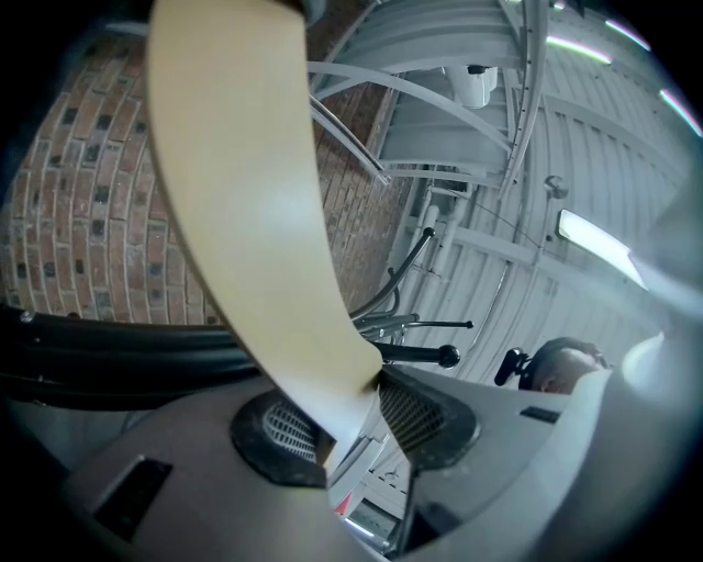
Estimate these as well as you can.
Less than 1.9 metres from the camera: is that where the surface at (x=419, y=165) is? yes
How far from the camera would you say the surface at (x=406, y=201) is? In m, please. Roughly 1.359 metres from the viewpoint.
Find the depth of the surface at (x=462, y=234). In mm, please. That's 1244 millimetres.
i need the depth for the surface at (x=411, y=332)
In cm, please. Close to 132.5 centimetres.
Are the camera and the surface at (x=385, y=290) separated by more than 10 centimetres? yes
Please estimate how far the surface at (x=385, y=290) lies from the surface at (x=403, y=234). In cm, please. 139.7 centimetres or so.
